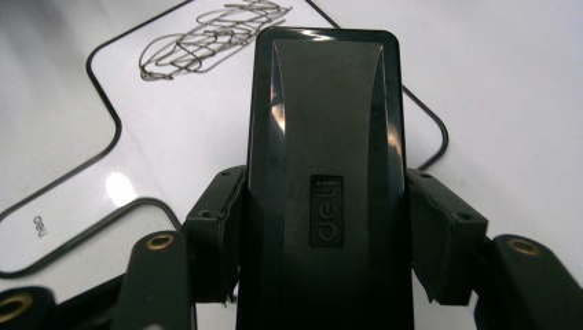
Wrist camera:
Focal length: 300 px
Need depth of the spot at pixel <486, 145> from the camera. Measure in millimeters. 177 millimeters
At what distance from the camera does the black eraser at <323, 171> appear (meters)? 0.078 meters
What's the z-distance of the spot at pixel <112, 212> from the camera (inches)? 6.6 inches
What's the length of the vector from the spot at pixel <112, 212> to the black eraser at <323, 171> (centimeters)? 14.5 centimeters
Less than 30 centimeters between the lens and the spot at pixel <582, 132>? Yep
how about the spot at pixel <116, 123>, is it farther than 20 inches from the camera Nope
